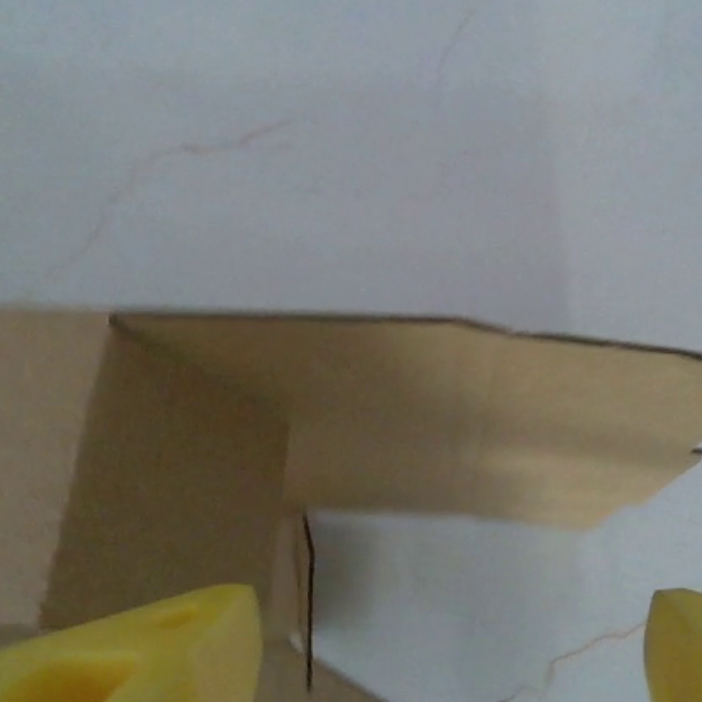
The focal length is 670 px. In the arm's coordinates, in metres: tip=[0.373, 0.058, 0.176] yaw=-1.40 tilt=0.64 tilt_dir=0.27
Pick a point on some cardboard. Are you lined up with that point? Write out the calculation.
Cardboard: pixel (101, 468)
Where the gripper would land if it went straight down: (482, 542)
Gap right in the picture ≈ -0.056 m
Gap up in the picture ≈ 0.021 m
Picture right, in the arm's axes = (cos(yaw), sin(yaw)) = (cos(-1.40), sin(-1.40)) = (0.170, -0.985)
Picture up, in the arm's axes = (-sin(yaw), cos(yaw)) = (0.985, 0.170)
Move = gap right × picture right + gap up × picture up = -0.056 × (0.170, -0.985) + 0.021 × (0.985, 0.170) = (0.011, 0.059) m
Target = tip + move = (0.373, 0.058) + (0.011, 0.059) = (0.384, 0.117) m
Distance to move = √(0.011² + 0.059²) = 0.060 m
Lined up (within 0.02 m)? 0.060 ≥ 0.02, so no
